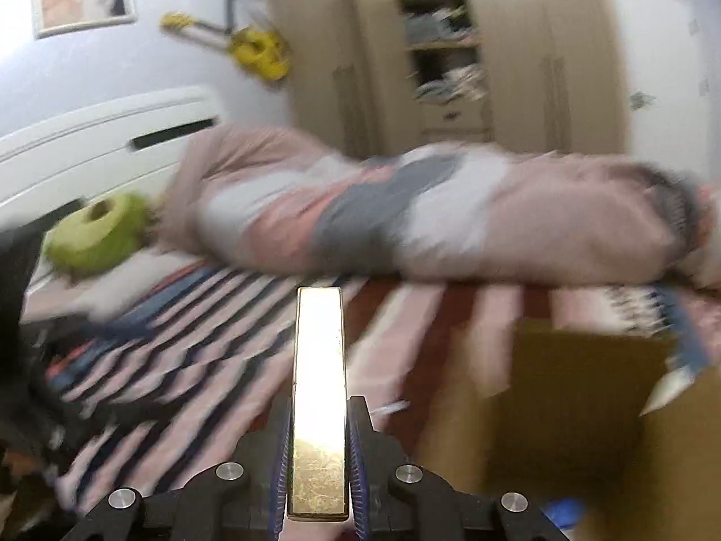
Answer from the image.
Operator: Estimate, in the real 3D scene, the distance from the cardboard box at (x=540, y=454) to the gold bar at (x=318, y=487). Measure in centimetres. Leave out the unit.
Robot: 23.8
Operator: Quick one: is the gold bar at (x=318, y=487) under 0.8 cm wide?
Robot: No.
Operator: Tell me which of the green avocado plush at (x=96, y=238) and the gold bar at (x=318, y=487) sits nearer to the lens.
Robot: gold bar
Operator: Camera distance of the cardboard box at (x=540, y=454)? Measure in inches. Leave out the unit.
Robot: 9.1
